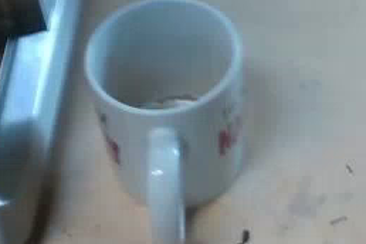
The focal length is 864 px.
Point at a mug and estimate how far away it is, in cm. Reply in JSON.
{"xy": [163, 64], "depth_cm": 51.0}
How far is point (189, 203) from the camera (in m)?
0.504
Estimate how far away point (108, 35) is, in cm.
47.0
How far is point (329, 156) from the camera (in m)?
0.523
